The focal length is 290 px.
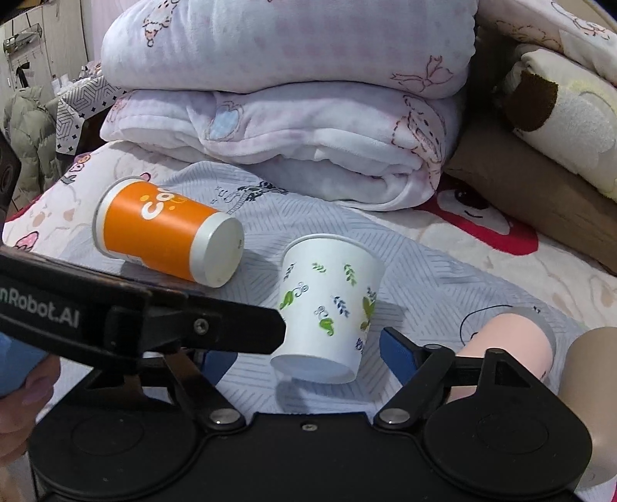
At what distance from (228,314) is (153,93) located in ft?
1.581

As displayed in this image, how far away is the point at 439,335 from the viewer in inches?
8.12

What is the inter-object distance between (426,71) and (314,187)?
0.194 metres

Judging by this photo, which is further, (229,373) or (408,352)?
(229,373)

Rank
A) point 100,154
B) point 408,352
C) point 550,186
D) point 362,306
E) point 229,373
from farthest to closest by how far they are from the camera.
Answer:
point 100,154 → point 550,186 → point 229,373 → point 362,306 → point 408,352

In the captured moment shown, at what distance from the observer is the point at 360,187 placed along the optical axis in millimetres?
312

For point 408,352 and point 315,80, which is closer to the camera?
point 408,352

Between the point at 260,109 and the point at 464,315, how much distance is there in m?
0.320

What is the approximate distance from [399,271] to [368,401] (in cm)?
12.2

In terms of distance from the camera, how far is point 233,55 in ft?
0.860

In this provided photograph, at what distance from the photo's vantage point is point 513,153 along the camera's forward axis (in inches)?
11.09

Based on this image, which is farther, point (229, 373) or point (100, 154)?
point (100, 154)

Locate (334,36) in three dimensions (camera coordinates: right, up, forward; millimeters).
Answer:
(24, 224, 211)

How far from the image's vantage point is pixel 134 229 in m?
0.207

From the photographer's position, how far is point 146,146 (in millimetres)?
449

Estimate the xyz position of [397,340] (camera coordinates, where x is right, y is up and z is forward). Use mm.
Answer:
(38, -31, 117)

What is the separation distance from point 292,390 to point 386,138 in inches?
9.40

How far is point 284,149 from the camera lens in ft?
1.033

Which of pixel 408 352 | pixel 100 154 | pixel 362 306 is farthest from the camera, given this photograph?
pixel 100 154

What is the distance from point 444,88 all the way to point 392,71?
0.074 meters

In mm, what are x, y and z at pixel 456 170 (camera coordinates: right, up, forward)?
(189, 125, 319)

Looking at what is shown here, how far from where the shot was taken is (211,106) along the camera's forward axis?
36.6cm

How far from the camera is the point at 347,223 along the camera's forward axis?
0.286 m
